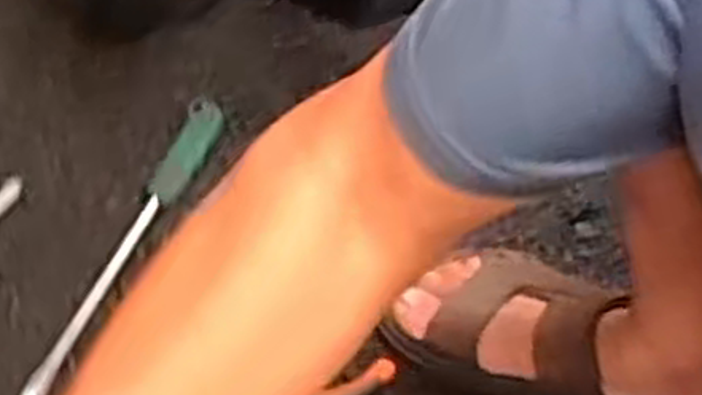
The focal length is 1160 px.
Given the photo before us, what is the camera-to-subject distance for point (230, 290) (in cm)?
42.6

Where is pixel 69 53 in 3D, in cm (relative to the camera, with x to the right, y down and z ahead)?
(-23.0, -11.7, 93.4)

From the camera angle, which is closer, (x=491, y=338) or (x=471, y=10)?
(x=471, y=10)

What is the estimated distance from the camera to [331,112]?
43.5cm

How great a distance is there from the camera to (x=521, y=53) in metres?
0.342

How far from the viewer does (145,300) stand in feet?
1.397

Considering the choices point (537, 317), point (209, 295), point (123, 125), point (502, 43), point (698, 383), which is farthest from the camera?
point (123, 125)

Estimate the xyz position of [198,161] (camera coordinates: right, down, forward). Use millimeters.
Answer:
(-114, -27, 864)

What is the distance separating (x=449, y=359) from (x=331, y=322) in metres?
0.337

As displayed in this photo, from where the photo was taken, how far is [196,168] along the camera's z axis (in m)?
0.863

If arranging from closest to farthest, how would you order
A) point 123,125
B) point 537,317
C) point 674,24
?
point 674,24, point 537,317, point 123,125

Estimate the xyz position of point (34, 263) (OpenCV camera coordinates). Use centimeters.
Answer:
(-22.3, 4.7, 81.2)

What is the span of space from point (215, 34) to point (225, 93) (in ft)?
0.214

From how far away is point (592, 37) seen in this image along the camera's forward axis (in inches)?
12.98

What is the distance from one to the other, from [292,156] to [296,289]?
0.160 ft

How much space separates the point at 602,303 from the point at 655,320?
0.066 m

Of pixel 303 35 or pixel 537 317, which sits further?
pixel 303 35

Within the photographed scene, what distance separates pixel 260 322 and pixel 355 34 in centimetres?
55.6

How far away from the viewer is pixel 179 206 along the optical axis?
84.8 centimetres

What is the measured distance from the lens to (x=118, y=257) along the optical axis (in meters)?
0.819

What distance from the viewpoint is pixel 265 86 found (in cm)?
92.6

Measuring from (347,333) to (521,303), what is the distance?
1.091ft

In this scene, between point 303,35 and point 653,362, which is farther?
point 303,35
